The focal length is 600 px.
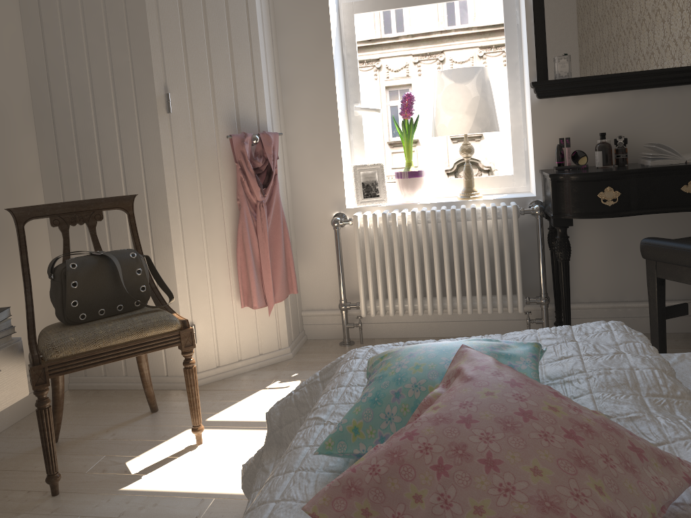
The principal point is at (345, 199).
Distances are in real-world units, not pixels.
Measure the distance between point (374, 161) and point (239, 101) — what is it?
34.6 inches

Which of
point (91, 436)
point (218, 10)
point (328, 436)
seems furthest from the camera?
point (218, 10)

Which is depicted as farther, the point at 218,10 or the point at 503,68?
the point at 503,68

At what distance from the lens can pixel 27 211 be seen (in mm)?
2235

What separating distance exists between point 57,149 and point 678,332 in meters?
3.01

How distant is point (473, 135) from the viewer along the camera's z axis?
319 centimetres

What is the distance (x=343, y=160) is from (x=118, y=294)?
1.40 metres

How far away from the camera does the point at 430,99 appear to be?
321cm

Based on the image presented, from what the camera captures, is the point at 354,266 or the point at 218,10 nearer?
the point at 218,10

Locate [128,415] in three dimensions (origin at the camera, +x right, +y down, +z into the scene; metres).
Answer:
(-0.88, 0.88, 2.42)

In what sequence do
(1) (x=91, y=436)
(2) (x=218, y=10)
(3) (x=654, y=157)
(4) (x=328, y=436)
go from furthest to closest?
(2) (x=218, y=10), (3) (x=654, y=157), (1) (x=91, y=436), (4) (x=328, y=436)

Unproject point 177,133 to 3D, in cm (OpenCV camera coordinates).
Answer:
(-74, -29, 261)

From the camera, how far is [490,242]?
2.98 m

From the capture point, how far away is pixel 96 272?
6.76 ft

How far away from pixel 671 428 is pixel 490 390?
1.11 feet

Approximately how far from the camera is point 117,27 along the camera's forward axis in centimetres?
256

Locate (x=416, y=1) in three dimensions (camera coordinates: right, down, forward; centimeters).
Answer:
(38, -105, 317)

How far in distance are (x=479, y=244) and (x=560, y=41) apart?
105cm

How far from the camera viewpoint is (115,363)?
8.95ft

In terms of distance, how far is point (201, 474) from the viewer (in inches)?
75.7

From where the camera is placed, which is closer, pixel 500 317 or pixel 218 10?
pixel 218 10

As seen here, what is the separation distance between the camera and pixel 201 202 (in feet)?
8.81

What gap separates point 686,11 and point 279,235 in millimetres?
2130
